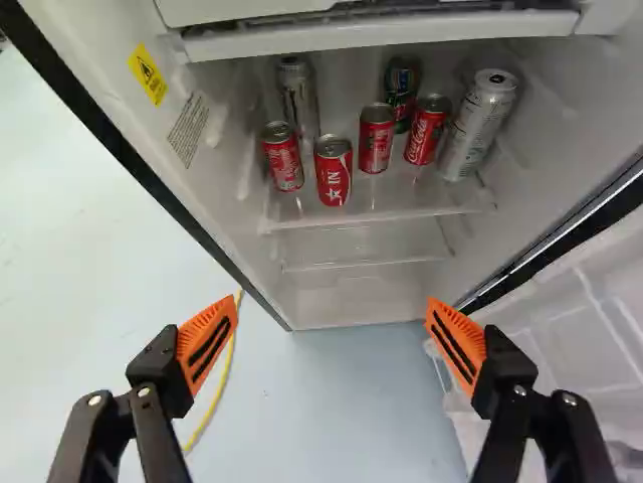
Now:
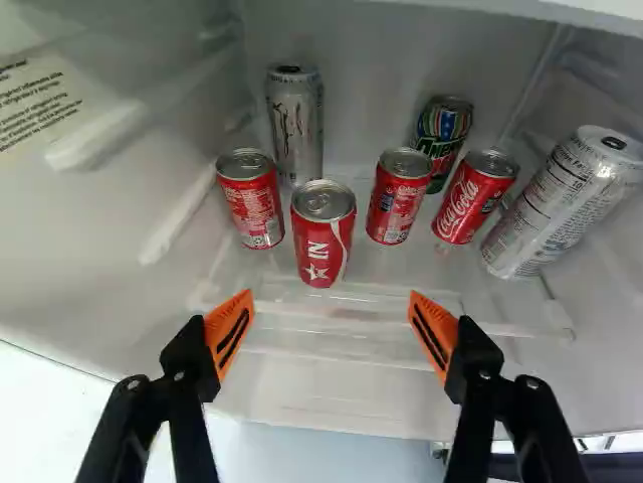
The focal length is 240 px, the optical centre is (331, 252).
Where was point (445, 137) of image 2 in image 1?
[404, 88]
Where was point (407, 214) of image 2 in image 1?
[384, 149]
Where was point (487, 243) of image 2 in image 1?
[440, 159]
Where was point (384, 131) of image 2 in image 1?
[360, 91]
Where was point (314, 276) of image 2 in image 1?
[332, 197]
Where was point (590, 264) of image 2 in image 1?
[499, 158]
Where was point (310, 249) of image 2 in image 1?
[329, 177]
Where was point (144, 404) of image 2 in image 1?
on the gripper
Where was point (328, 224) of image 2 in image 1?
[338, 159]
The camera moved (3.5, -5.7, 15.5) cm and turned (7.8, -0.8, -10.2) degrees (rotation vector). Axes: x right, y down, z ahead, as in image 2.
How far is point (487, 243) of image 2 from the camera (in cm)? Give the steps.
In image 1: (440, 159)
Lens distortion: small
Corrected for the turn = (440, 159) rotated by (-7.8, 0.8, 10.2) degrees = (451, 214)
Parallax in x = 451 − 487 = -36 px
Pixels from centre = 451 − 331 = 120 px
Depth = (focal length × move right − pixels from centre × move ahead) / parallax = (240 × 3.5 − 120 × 15.5) / (-36) = (840 − 1860) / (-36) = -1020 / (-36) = 28.3 cm
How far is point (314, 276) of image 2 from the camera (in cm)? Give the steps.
In image 1: (332, 197)
Lens distortion: small
Corrected for the turn = (332, 197) rotated by (-7.8, 0.8, 10.2) degrees = (342, 232)
Parallax in y = 232 − 276 = -44 px
Pixels from centre = 232 − 252 = -20 px
Depth = (focal length × move down − pixels from centre × move ahead) / parallax = (240 × (-5.7) − (-20) × 15.5) / (-44) = (-1368 − (-310)) / (-44) = -1058 / (-44) = 24.0 cm
